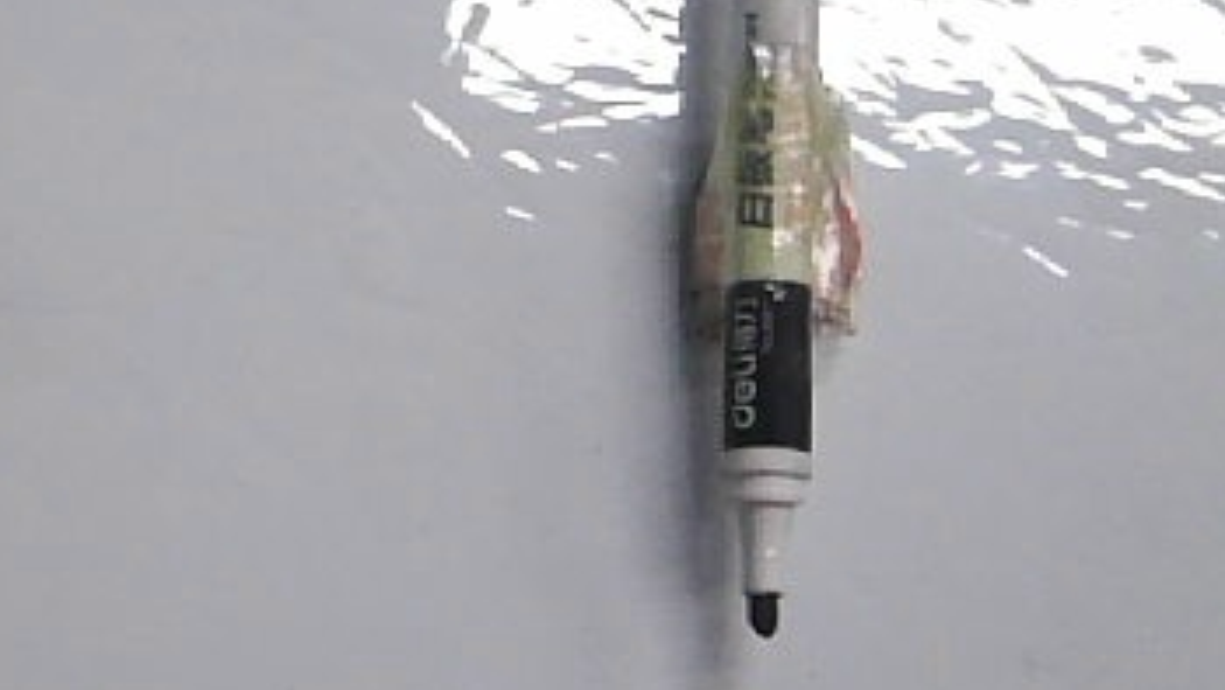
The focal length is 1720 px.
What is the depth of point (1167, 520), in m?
0.310
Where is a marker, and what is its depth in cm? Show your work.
Pixel: (778, 169)
Opposite edges: (721, 238), (854, 232)
Size in pixels = √((854 - 721)² + (238 - 232)²) = 133 px
Real size ≈ 2.4 cm
Distance from the camera = focal length × real size / size in pixels = 1720 × 2.4 / 133 = 31.0 cm
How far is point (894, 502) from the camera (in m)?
0.306
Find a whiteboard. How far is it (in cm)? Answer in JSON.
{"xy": [22, 162], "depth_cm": 30.9}
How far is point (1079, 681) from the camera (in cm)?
30.0
